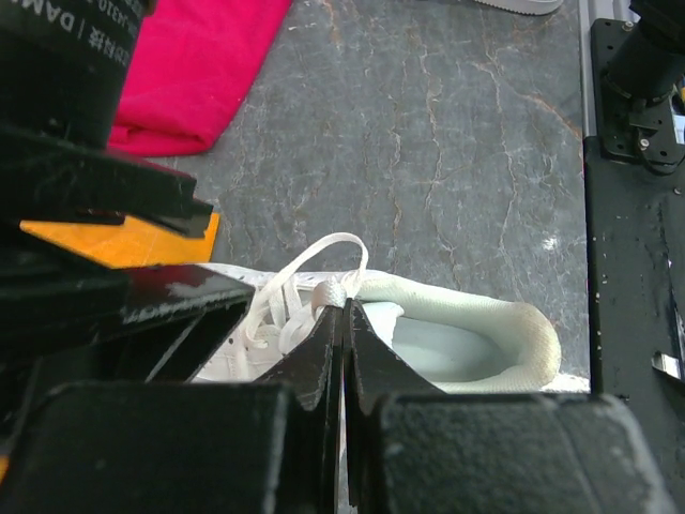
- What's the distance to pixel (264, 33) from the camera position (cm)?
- roughly 45.4cm
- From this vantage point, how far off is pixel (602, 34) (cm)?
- roughly 46.3cm
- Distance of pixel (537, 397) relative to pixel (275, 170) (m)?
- roughly 0.377m
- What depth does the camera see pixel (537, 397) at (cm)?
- roughly 3.3cm
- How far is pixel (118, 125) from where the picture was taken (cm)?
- roughly 39.0cm
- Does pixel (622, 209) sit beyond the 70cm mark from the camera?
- nope
